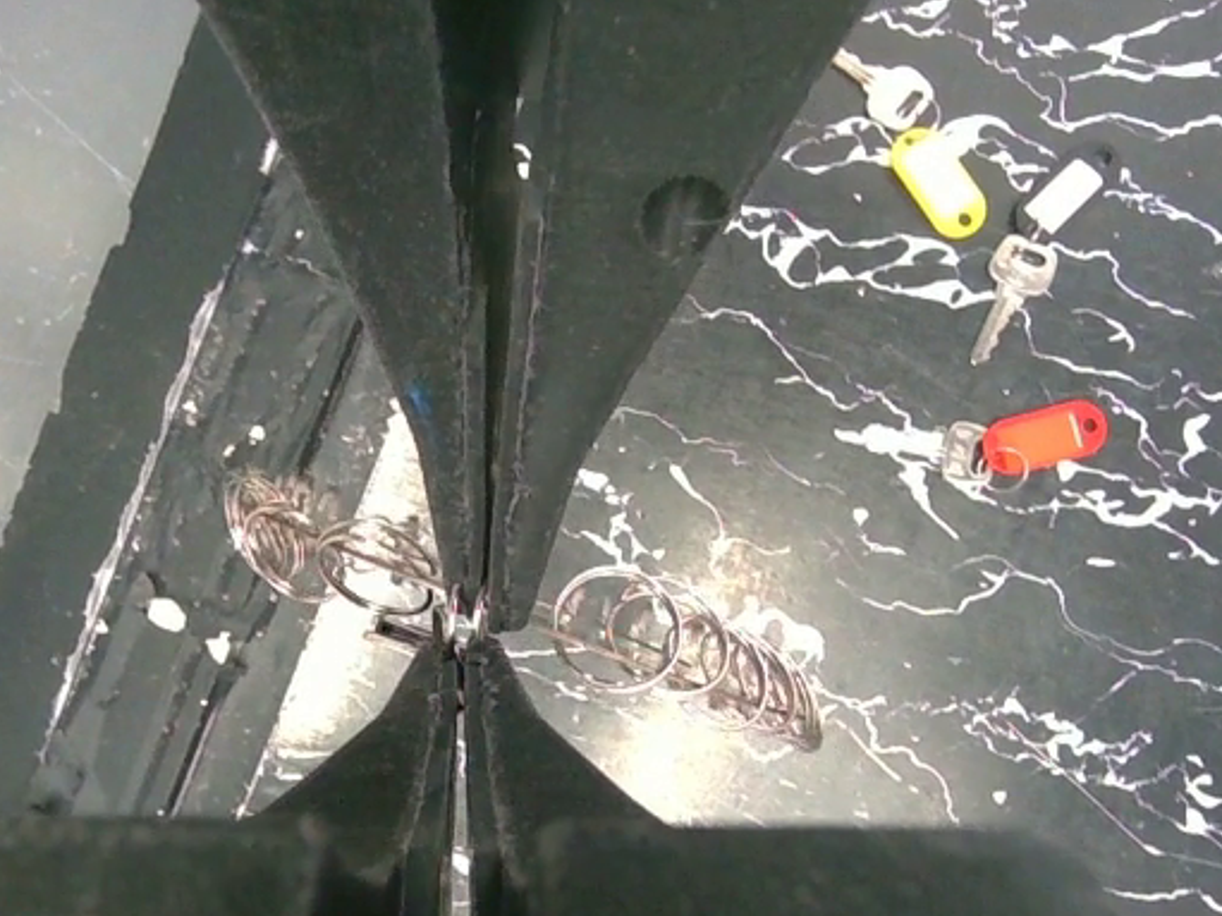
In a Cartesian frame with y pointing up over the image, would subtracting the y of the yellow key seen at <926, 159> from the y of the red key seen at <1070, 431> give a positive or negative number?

negative

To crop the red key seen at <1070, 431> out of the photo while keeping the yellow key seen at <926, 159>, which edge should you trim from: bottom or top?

bottom

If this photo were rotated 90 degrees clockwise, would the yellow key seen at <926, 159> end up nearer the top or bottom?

bottom

